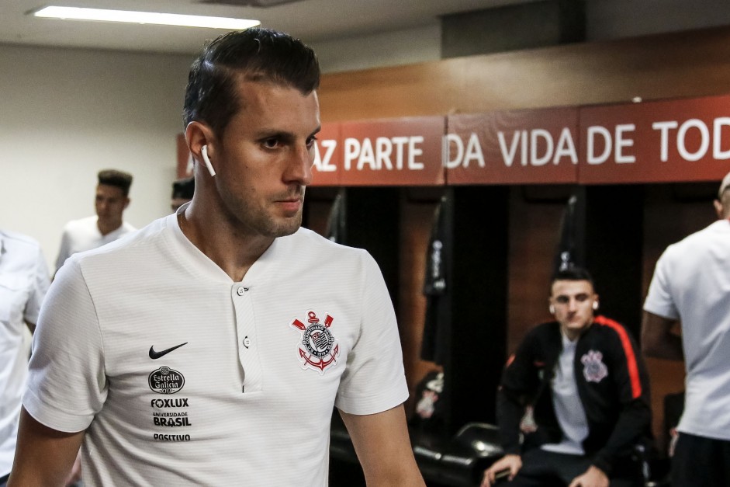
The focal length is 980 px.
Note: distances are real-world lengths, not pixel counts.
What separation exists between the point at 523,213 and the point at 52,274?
3612 millimetres

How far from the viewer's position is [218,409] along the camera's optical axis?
44.3 inches

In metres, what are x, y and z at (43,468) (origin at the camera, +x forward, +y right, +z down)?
(1.15, -0.38, 0.26)

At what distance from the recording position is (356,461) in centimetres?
524

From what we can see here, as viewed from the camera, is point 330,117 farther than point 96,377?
Yes

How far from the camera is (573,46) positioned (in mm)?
4746

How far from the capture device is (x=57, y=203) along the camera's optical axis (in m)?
7.41

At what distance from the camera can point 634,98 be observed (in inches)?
176

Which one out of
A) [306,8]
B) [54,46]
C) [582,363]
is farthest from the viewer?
[54,46]

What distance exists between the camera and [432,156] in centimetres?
517

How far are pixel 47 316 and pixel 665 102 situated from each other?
348 cm

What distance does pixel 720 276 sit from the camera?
302cm

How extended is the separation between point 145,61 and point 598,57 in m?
4.11

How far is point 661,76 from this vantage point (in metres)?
4.39

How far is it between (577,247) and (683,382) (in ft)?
2.88

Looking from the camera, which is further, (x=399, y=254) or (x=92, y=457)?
(x=399, y=254)

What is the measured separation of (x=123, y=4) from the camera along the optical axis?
17.1 ft

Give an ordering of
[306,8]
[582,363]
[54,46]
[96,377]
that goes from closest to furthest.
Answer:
[96,377] < [582,363] < [306,8] < [54,46]

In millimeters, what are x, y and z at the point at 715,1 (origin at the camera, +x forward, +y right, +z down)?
(4453, 1594, -1100)

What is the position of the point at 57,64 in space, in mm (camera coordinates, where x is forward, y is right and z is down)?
(7301, -2289, -1335)

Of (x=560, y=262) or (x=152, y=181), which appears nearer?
(x=560, y=262)

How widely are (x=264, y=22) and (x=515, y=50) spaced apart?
5.20 feet

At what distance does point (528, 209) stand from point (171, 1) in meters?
2.19
